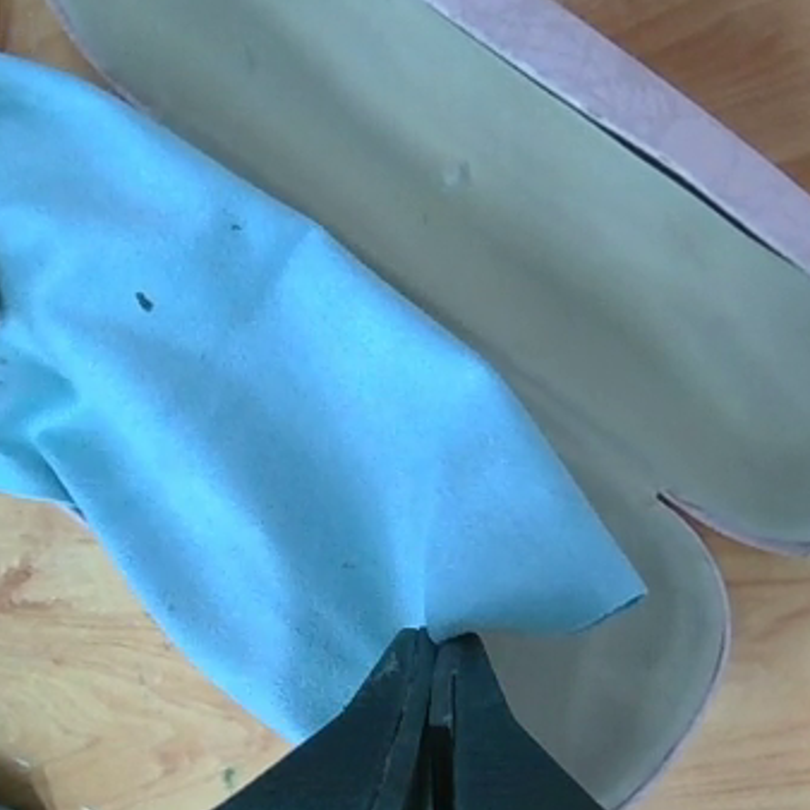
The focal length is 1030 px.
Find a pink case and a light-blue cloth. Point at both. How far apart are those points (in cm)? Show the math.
Pink case: pixel (712, 341), depth ≈ 15.2 cm
Light-blue cloth: pixel (212, 394), depth ≈ 14.7 cm
Offset in the image plane ≈ 7.3 cm
Depth offset = 15.2 - 14.7 = 0.5 cm
Distance = sqrt(offset in the image plane^2 + depth offset^2) = sqrt(7.3^2 + 0.5^2) = 7.3 cm
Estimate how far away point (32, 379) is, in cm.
15.0
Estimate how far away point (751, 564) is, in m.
0.176
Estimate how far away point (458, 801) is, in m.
0.085
